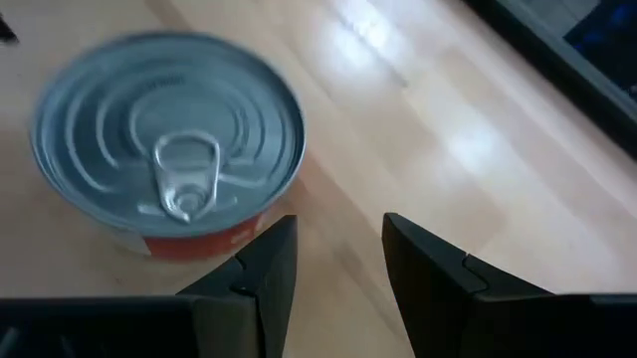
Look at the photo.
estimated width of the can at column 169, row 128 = 3 inches
